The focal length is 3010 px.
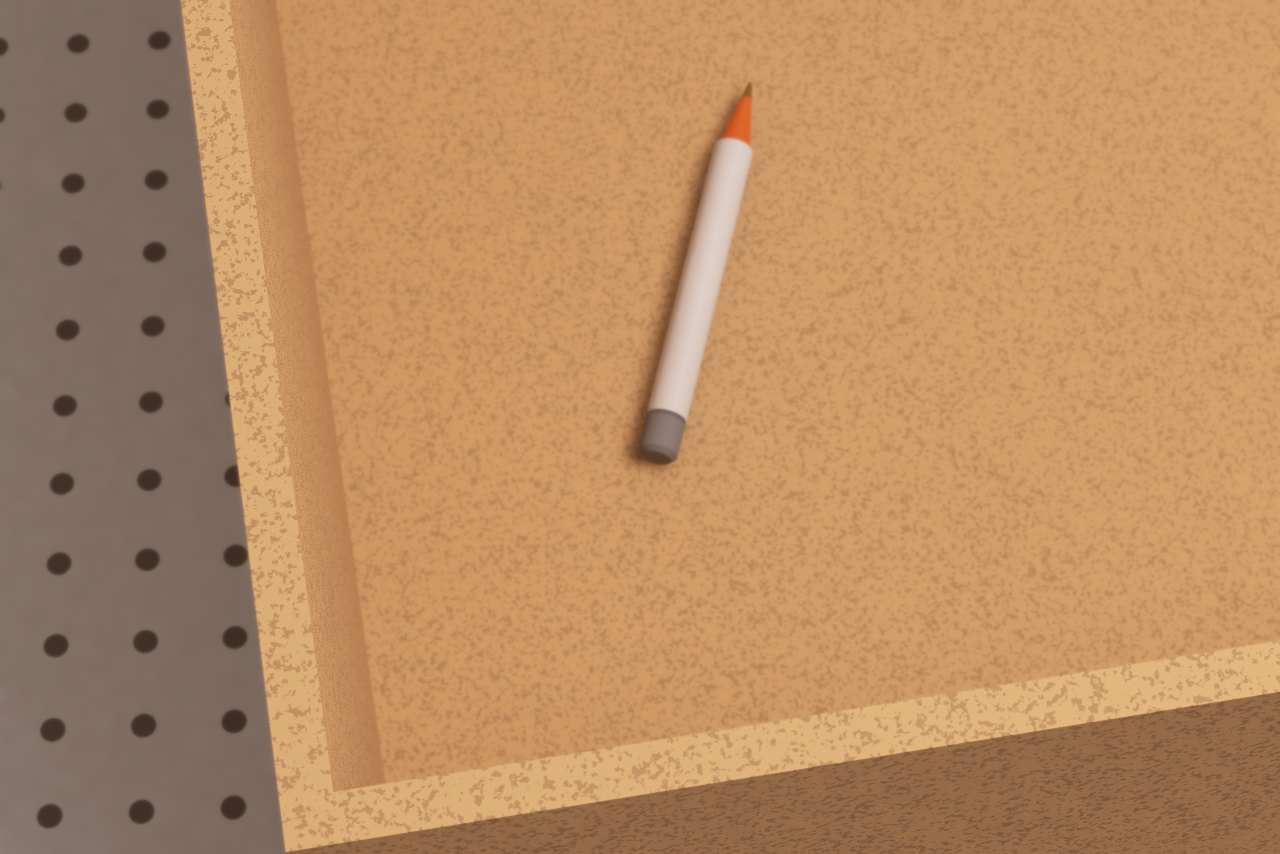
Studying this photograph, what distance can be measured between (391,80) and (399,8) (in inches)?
0.72

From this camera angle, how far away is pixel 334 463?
55.3 centimetres

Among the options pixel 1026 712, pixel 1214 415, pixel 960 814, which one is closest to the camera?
pixel 1026 712

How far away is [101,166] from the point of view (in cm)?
63.1

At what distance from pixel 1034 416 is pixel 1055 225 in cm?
4.4

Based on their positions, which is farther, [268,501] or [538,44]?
[538,44]

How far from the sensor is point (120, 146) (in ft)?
2.08

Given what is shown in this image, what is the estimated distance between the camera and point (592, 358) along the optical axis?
1.996 feet

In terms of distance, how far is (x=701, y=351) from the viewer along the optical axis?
60.3 centimetres

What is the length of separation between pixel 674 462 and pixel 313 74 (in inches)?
4.66

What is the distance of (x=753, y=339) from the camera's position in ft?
2.00

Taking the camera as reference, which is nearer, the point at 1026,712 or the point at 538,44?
the point at 1026,712

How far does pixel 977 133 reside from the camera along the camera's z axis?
2.073ft

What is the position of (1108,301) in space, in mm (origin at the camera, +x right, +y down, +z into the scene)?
(96, -26, 614)

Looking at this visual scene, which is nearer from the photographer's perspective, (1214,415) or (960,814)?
(960,814)

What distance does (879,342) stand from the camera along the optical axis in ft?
2.00

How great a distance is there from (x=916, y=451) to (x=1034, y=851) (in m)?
0.22

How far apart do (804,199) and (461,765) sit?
14.1 cm

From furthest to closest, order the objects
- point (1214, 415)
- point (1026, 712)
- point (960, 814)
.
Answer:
point (1214, 415)
point (960, 814)
point (1026, 712)

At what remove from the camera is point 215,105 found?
380mm

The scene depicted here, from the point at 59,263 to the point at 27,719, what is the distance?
0.10 m

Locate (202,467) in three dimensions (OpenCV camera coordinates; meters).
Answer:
(-0.087, 0.008, 0.601)

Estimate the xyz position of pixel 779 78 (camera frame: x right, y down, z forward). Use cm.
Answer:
(3.0, -7.4, 63.8)
